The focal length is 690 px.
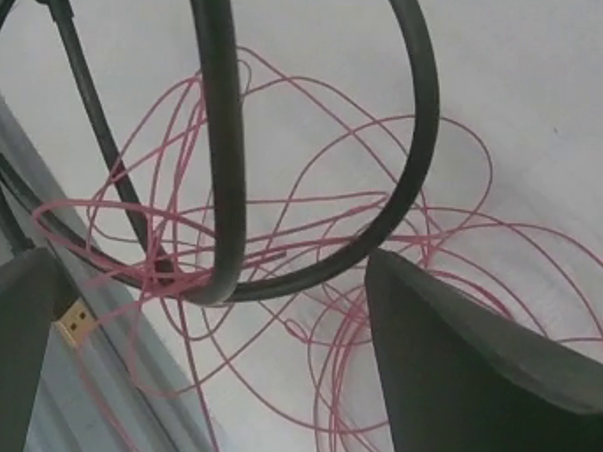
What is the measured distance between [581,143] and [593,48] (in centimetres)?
4.8

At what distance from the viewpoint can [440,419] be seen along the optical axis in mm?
109

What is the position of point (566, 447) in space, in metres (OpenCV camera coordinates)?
(0.026, 0.021, 0.072)

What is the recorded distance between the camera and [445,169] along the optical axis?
362 millimetres

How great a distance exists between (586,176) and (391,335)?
23.9 cm

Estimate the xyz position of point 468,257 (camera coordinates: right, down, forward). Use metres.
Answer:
(0.081, 0.014, 0.351)

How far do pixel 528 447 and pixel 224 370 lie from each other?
12.27 inches

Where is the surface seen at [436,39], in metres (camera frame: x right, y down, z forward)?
(0.072, -0.101, 0.376)

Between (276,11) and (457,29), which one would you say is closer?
(457,29)

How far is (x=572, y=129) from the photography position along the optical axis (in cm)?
34.7

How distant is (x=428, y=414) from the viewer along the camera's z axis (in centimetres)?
11.5

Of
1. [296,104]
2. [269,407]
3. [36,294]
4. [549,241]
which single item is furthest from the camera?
[296,104]

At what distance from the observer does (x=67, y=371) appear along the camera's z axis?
0.41 m

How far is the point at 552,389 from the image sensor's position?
83 millimetres

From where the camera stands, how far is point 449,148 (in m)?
0.36

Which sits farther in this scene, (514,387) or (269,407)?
(269,407)

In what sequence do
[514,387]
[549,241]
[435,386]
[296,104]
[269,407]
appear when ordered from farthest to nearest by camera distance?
[296,104] > [269,407] > [549,241] > [435,386] > [514,387]

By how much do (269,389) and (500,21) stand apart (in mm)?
226

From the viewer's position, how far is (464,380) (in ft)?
0.32

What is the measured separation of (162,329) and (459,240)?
172mm

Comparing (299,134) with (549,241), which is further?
(299,134)

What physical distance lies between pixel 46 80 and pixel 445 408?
0.43 meters

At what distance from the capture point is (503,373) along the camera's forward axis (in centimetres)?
8.9
